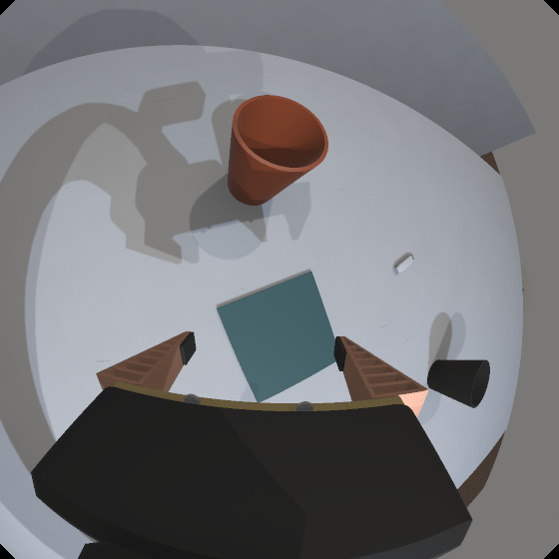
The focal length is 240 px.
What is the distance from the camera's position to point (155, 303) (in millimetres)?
183

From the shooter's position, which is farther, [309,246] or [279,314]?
[309,246]

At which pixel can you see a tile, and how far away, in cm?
(279, 335), 21.5 cm

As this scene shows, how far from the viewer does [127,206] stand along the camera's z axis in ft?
0.586

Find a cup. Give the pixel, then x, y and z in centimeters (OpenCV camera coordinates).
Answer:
[276,143], at (-0.3, -12.1, 18.9)

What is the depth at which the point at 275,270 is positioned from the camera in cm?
22.2

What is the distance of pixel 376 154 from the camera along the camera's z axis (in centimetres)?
28.8

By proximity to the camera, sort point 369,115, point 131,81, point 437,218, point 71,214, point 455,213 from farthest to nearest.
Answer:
point 455,213, point 437,218, point 369,115, point 131,81, point 71,214

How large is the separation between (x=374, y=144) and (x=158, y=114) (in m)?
0.286

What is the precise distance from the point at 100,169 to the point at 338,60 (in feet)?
1.622

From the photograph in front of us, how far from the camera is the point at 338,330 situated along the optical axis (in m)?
0.241

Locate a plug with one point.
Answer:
[403,264]

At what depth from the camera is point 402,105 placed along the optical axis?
1.118ft

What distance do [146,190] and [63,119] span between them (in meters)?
0.166

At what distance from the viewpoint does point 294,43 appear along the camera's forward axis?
0.301 metres

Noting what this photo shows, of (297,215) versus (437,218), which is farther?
(437,218)

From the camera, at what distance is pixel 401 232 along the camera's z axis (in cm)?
28.8

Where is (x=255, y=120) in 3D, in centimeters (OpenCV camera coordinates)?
(-1.9, -12.4, 15.8)

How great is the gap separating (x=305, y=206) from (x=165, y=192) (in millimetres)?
140

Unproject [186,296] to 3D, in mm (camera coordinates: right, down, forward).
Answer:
(-79, 15, 193)
